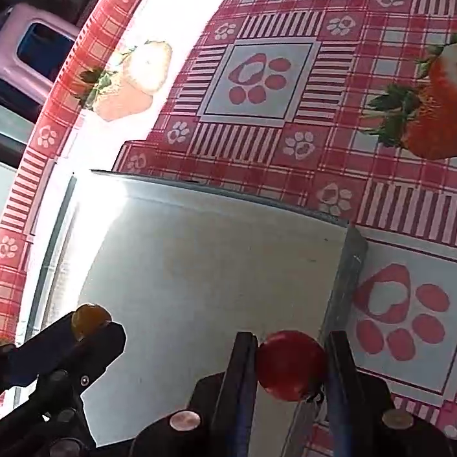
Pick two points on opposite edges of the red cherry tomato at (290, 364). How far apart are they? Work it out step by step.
Real size: about 2.1 cm
Endpoints: (290, 331), (290, 401)
Size in pixels = 401 - 331 = 70 px
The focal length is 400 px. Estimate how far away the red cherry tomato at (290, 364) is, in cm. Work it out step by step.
Depth = focal length * real size / size in pixels = 400 * 2.1 / 70 = 12.0 cm
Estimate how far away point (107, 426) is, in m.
0.23
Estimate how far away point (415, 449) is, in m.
0.06
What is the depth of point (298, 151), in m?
0.23
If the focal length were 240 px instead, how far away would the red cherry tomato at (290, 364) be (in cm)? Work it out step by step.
Depth = focal length * real size / size in pixels = 240 * 2.1 / 70 = 7.2 cm
